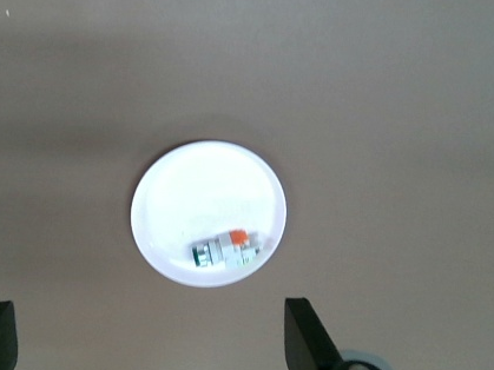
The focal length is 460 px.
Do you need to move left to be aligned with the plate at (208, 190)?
Nope.

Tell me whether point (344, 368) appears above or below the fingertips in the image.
Below.

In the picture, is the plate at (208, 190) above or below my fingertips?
Above.

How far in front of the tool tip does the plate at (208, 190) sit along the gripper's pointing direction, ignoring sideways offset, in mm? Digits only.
381

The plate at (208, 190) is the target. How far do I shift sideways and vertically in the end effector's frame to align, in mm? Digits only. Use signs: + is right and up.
47, -42

